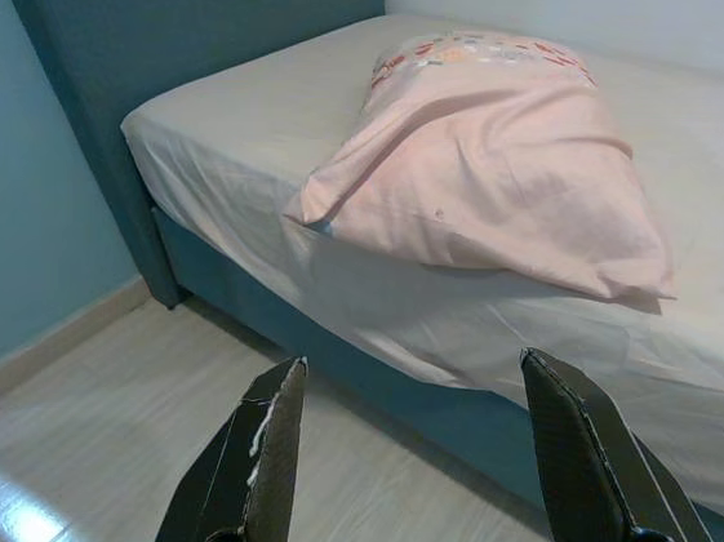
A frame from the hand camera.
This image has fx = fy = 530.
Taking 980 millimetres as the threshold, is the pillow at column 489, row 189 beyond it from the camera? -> no
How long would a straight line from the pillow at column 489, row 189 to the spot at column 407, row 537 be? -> About 55.1 centimetres, straight-line.
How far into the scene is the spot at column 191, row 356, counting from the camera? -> Looks like 105.5 centimetres.
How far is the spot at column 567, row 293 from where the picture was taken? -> It's 52.1 centimetres away.
